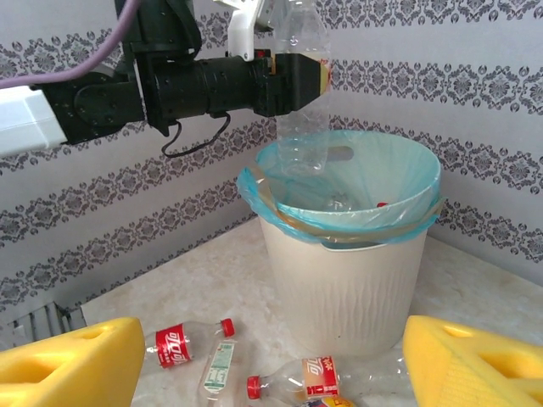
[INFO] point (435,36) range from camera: 0.593 metres
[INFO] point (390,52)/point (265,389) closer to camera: point (265,389)
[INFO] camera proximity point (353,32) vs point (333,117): point (353,32)
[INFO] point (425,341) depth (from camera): 0.081 metres
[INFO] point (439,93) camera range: 0.628 metres
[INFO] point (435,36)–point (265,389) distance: 0.654 metres
